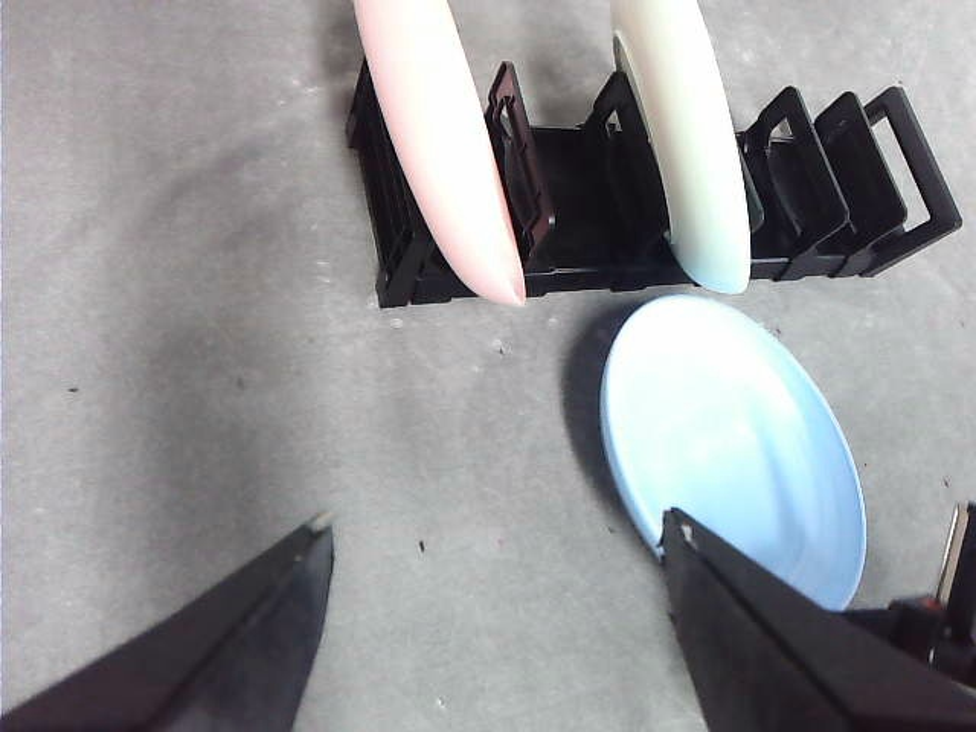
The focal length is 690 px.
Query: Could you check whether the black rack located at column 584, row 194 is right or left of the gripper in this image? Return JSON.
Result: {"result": "right"}
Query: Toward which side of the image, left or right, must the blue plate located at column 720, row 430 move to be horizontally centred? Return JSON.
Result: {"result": "left"}
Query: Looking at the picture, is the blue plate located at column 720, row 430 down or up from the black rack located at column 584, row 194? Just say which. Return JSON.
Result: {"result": "down"}
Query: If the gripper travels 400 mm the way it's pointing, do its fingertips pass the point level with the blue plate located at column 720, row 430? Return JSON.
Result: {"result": true}
